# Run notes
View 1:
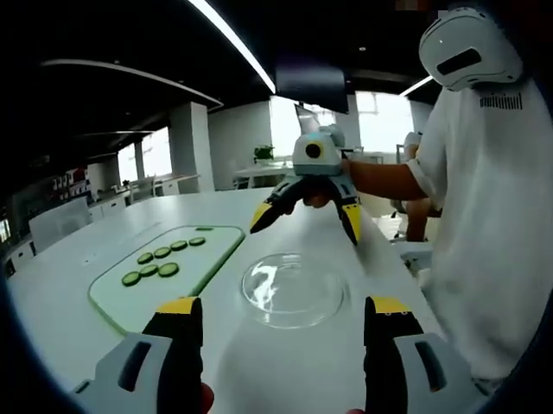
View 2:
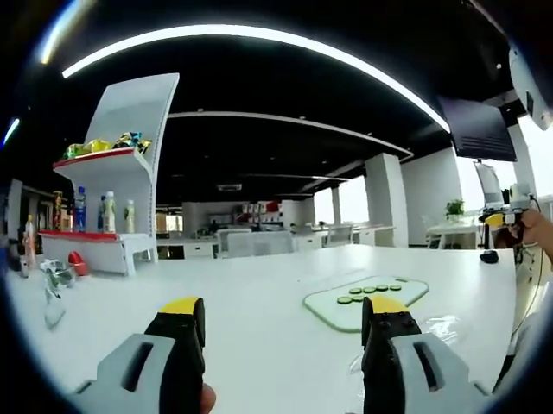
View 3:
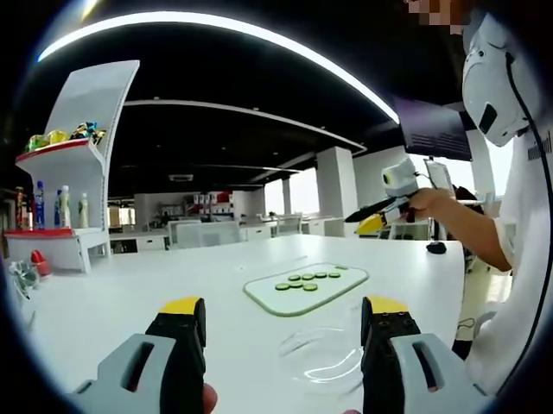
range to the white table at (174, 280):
439 millimetres
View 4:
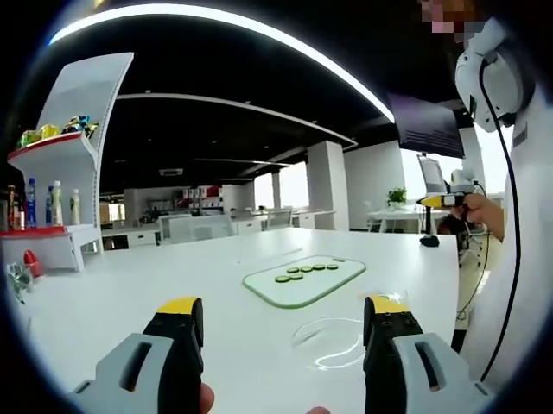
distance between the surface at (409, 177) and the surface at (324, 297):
4834 millimetres
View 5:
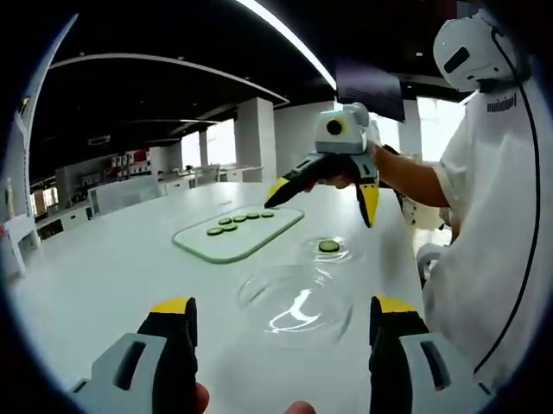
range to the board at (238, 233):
350 millimetres
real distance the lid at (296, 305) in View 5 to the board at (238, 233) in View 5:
215 millimetres
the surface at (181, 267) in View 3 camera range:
577 millimetres
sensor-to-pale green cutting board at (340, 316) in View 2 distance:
284 millimetres
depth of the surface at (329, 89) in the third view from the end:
2401 millimetres
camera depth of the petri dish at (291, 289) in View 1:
183 millimetres
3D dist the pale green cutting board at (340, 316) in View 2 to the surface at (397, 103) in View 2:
3404 millimetres
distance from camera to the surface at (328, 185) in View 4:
4506 millimetres
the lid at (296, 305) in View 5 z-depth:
168 millimetres
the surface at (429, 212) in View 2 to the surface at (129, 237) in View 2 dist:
5540 millimetres
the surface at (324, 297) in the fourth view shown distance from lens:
306 millimetres
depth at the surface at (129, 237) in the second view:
533 millimetres
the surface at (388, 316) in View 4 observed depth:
71 millimetres
